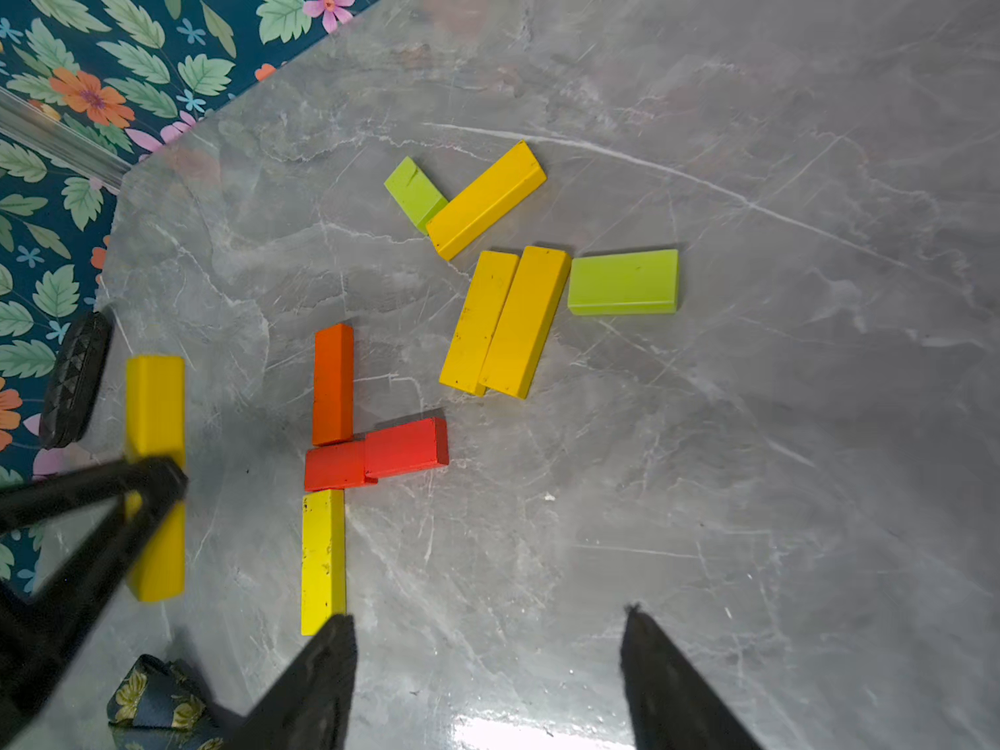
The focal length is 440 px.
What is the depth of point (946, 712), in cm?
17.0
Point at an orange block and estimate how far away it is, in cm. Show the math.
Location: (333, 384)
Edge pixels: (332, 444), (335, 325)
Span in pixels = √((335 − 332)² + (444 − 325)²) = 119 px
Actual span ≈ 8.9 cm
Depth = focal length × actual span / span in pixels = 440 × 8.9 / 119 = 32.9 cm
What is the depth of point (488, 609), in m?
0.262
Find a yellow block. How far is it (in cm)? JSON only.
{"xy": [323, 558], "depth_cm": 31.3}
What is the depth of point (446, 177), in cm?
35.3
